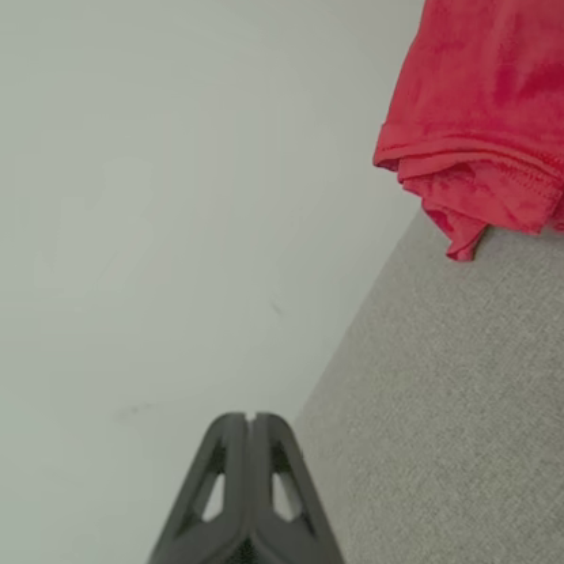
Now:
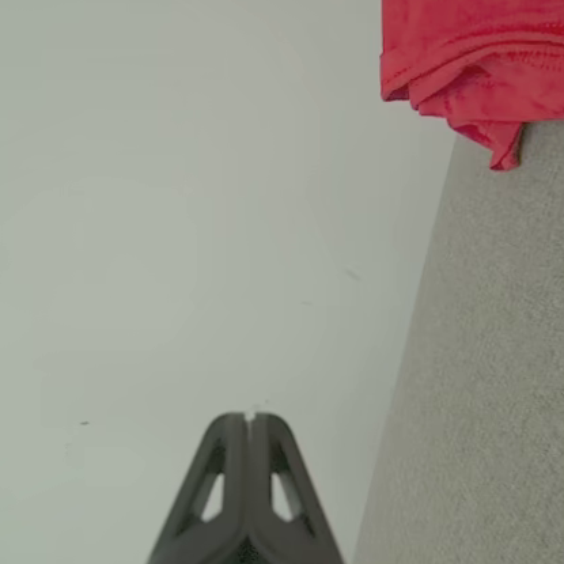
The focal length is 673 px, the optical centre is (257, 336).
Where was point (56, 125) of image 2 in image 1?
[46, 81]
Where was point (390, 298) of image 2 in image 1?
[314, 340]
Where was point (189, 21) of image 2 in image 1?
[206, 28]
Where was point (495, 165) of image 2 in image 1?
[451, 253]
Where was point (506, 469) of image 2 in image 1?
[391, 522]
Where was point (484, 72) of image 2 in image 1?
[471, 172]
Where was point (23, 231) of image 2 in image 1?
out of view
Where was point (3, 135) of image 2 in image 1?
out of view
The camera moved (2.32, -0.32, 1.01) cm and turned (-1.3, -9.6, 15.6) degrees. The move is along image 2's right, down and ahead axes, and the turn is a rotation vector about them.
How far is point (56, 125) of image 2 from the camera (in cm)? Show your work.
In image 1: (46, 81)
Lens distortion: small
Without the rotation = (46, 81) rotated by (1.3, 9.6, -15.6) degrees = (103, 124)
Shift in x = 103 - 56 = 47 px
Pixels from centre = 103 - 257 = -154 px
Depth = (focal length × move right - pixels from centre × move ahead) / shift = (673 × 2.32 - (-154) × 1.01) / 47 = (1561.36 - (-155.54)) / 47 = 1716.9 / 47 = 36.5 cm
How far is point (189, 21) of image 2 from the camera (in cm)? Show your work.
In image 1: (206, 28)
Lens distortion: small
Without the rotation = (206, 28) rotated by (1.3, 9.6, -15.6) degrees = (234, 22)
Shift in x = 234 - 189 = 45 px
Pixels from centre = 234 - 257 = -23 px
Depth = (focal length × move right - pixels from centre × move ahead) / shift = (673 × 2.32 - (-23) × 1.01) / 45 = (1561.36 - (-23.23)) / 45 = 1584.59 / 45 = 35.2 cm
